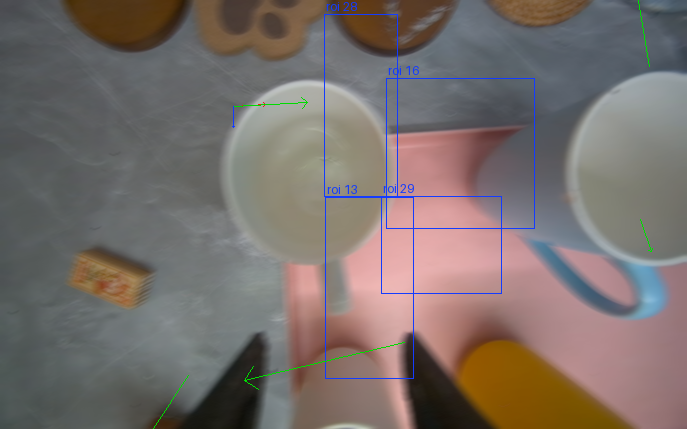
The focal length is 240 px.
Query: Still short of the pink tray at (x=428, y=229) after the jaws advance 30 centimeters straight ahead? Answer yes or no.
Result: No.
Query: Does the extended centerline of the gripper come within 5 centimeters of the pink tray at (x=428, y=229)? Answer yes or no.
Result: No.
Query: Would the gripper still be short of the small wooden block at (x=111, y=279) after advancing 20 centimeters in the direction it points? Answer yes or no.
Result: No.
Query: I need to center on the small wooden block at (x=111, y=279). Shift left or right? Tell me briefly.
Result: My answer: left.
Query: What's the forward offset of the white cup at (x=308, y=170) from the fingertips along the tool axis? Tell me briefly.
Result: Approx. 14.3 centimeters.
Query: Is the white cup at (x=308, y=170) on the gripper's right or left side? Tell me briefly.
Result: Left, that's it.
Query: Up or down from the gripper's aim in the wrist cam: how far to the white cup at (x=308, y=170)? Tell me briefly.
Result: Just 2.2 centimeters up.
